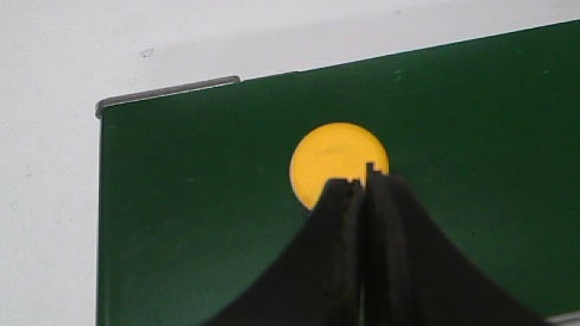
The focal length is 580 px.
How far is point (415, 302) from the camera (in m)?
0.072
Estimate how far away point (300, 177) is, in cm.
28.0
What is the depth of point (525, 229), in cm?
28.1
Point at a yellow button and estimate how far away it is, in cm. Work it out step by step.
Location: (338, 150)
Endpoints: (290, 179), (376, 138)
Size in the image = sqrt((376 - 290)^2 + (179 - 138)^2) = 95 px
Real size: about 4.6 cm
Distance from the camera = focal length * real size / size in the image = 580 * 4.6 / 95 = 28.1 cm
